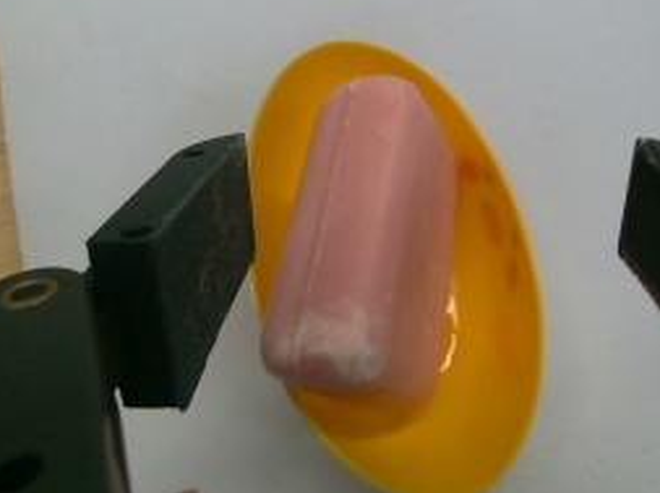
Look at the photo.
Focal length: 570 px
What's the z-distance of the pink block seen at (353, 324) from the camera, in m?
about 0.113 meters
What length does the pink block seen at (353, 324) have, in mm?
about 72 millimeters
